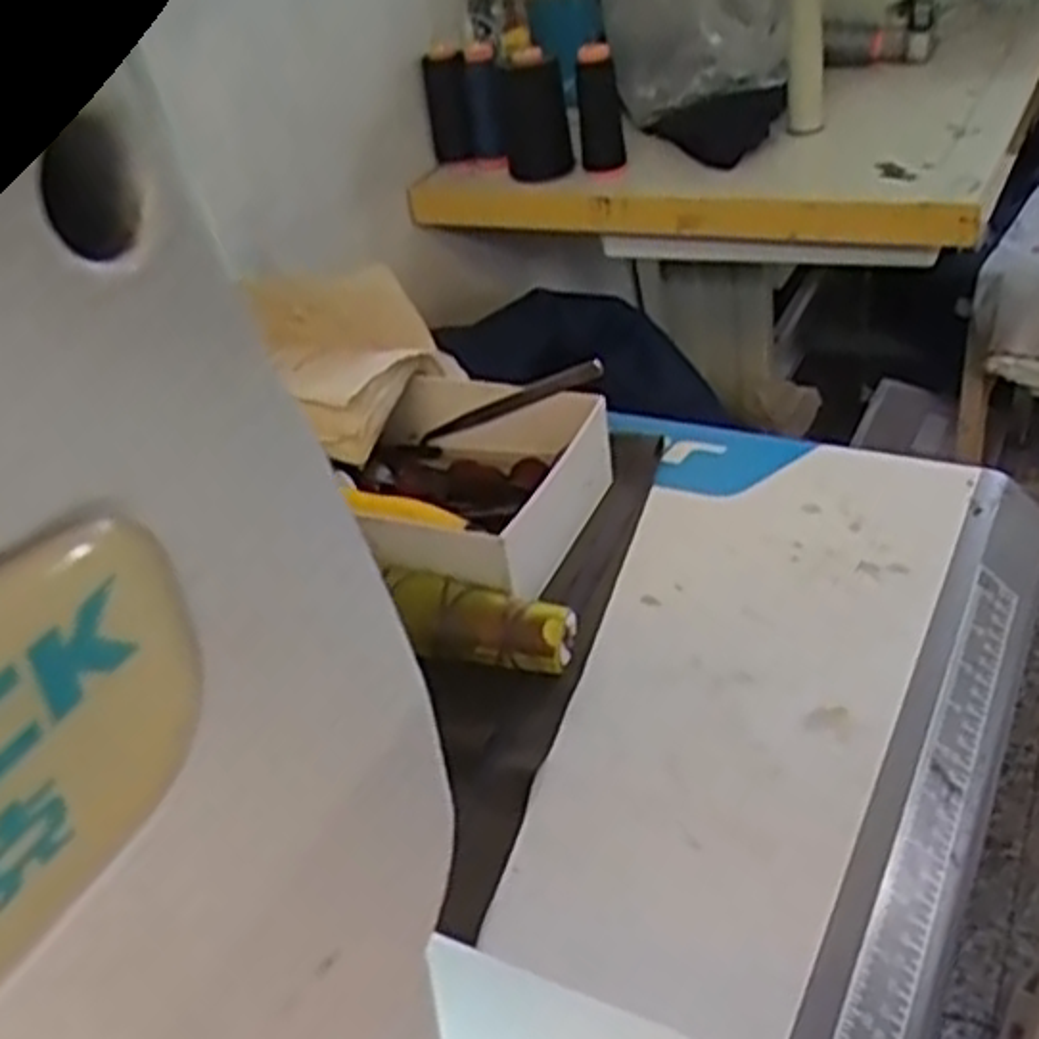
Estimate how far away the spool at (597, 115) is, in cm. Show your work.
Edge pixels: (593, 42), (605, 172)
Physical size ~ 11.6 cm
Apparent size = sqrt((605 - 593)**2 + (172 - 42)**2) = 131 px
Focal length ~ 1110 px
Distance from the camera = focal length * physical size / apparent size = 1110 * 11.6 / 131 = 98.3 cm
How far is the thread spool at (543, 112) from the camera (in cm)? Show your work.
Edge pixels: (526, 62), (544, 181)
Physical size ~ 11.0 cm
Apparent size = sqrt((544 - 526)**2 + (181 - 62)**2) = 120 px
Distance from the camera = focal length * physical size / apparent size = 1110 * 11.0 / 120 = 101.8 cm
